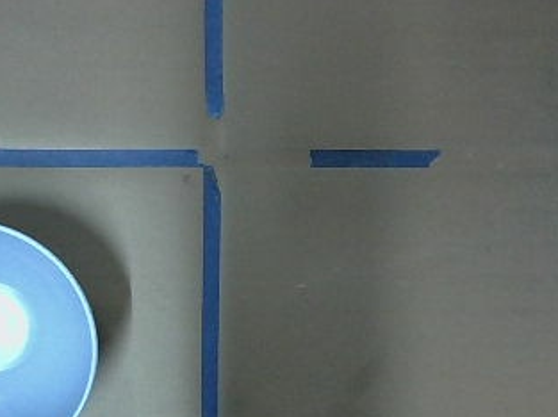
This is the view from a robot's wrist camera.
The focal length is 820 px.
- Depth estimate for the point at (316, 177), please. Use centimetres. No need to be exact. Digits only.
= 48
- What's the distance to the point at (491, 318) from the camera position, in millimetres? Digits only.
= 497
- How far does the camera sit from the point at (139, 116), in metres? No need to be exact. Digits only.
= 0.46
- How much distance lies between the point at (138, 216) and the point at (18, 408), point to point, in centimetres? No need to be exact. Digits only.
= 13
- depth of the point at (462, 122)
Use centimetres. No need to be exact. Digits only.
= 48
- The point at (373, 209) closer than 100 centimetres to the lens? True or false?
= True
